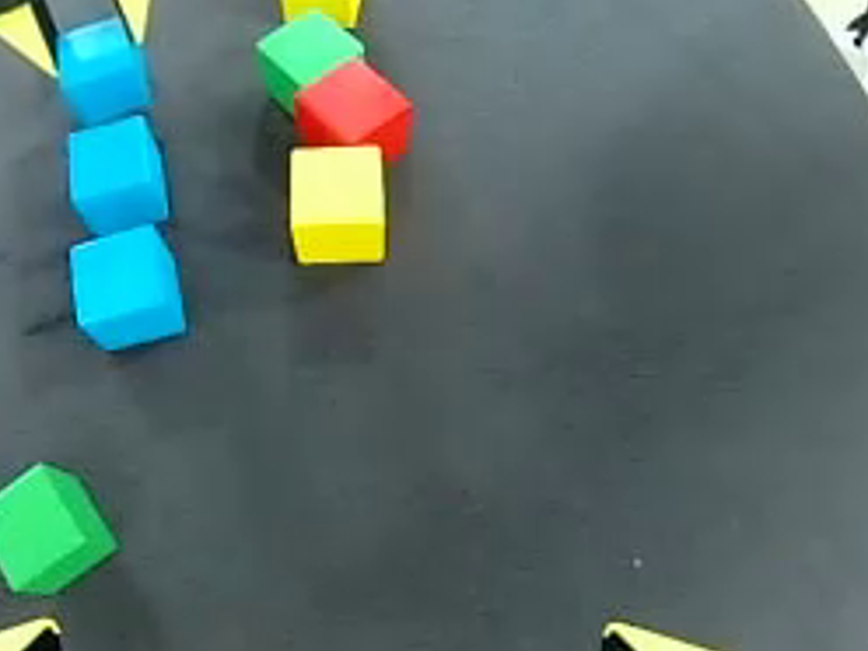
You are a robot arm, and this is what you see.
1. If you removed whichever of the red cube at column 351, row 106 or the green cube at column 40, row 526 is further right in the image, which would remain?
the green cube
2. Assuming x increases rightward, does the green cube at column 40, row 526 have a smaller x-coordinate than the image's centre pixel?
yes
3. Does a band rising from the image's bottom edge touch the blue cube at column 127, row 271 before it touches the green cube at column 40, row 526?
no
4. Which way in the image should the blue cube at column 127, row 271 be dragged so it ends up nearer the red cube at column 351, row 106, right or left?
right
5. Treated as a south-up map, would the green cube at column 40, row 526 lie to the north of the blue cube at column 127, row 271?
yes
